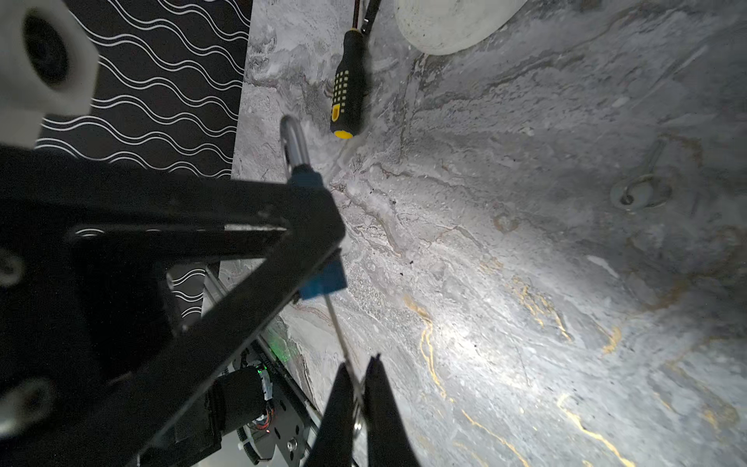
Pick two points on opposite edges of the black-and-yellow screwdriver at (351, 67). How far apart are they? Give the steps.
Physical size ≈ 2.9 cm
Opposite edges: (337, 66), (367, 70)
Size in the image = √((367 − 337)² + (70 − 66)²) = 30 px
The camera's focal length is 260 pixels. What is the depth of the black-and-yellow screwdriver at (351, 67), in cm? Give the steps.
Depth = focal length × physical size / size in the image = 260 × 2.9 / 30 = 25.1 cm
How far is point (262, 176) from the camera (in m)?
0.399
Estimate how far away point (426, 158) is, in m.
0.207
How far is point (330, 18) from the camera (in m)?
0.292
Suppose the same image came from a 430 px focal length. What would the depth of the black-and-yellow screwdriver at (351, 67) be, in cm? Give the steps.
Depth = focal length × physical size / size in the image = 430 × 2.9 / 30 = 41.6 cm
